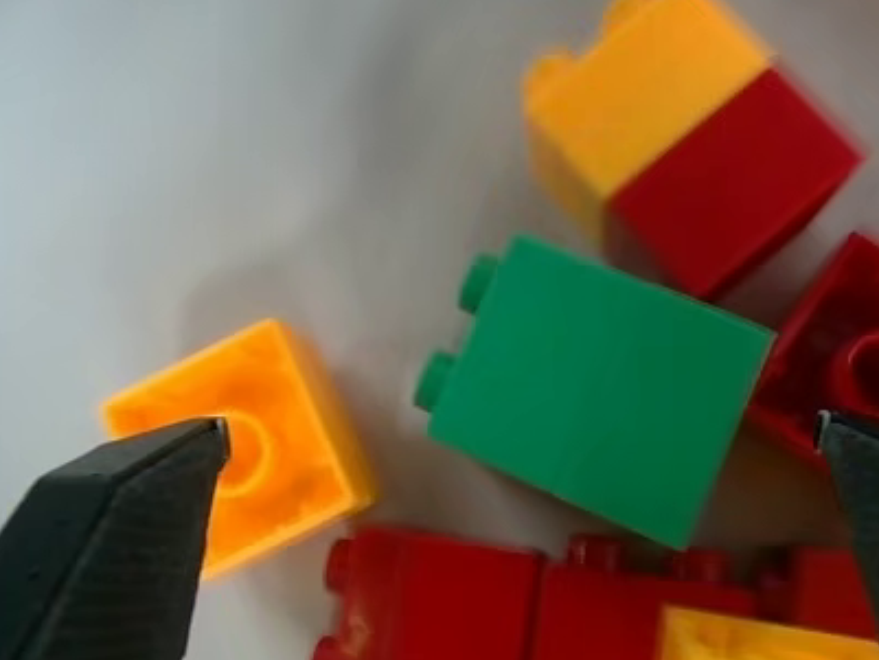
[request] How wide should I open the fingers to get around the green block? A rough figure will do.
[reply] The green block: about 4 centimetres.
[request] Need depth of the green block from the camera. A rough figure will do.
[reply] I'd estimate 11 centimetres.
